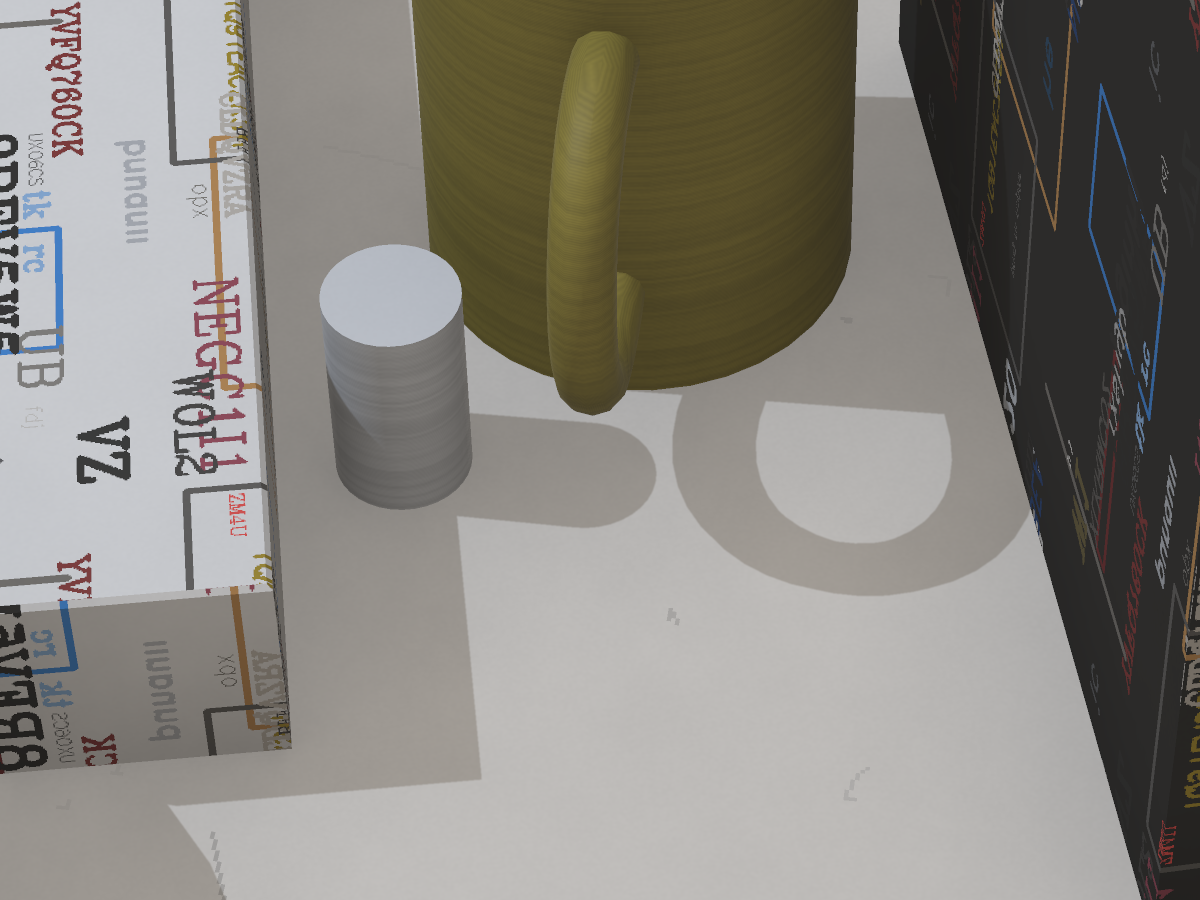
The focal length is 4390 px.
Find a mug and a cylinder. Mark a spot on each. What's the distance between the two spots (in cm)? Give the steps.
Mug: at (691, 157), depth ≈ 64.8 cm
Cylinder: at (397, 376), depth ≈ 64.7 cm
Offset in the image plane ≈ 5.4 cm
Depth offset = 64.8 - 64.7 = 0.1 cm
Distance = √(offset in the image plane² + depth offset²) = √(5.4² + 0.1²) = 5.4 cm
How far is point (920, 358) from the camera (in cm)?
68.8
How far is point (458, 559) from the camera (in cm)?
66.2
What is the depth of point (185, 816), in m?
0.631
